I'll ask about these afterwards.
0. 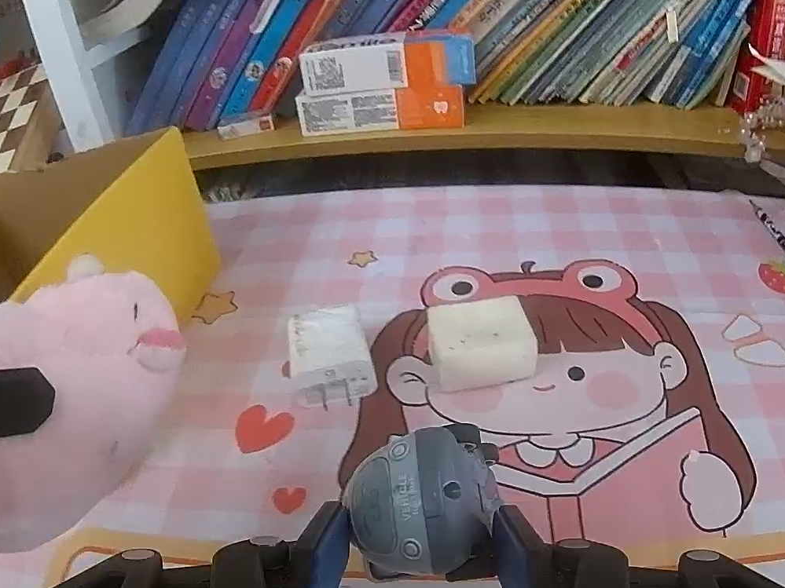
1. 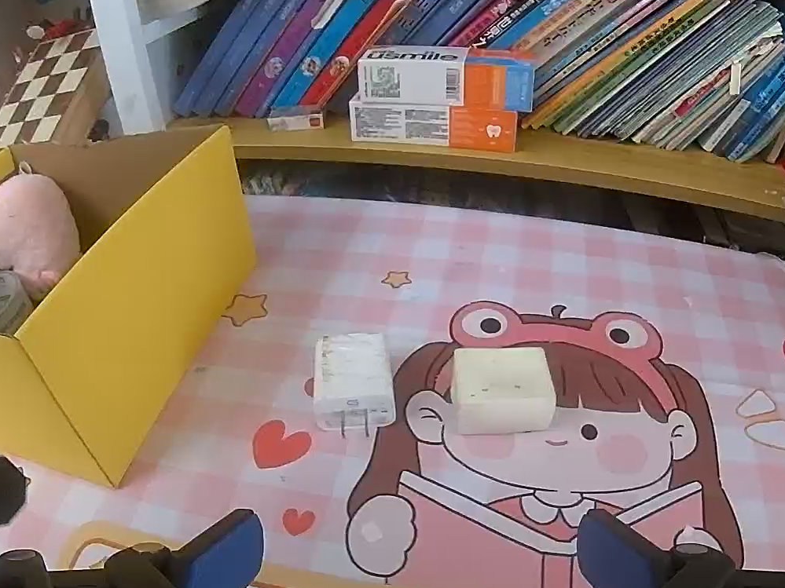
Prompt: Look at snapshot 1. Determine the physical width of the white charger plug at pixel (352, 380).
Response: roughly 0.043 m

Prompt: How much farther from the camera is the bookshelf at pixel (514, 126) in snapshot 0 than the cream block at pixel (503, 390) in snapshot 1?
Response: 0.162 m

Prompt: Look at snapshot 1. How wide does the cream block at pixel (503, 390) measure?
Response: roughly 0.056 m

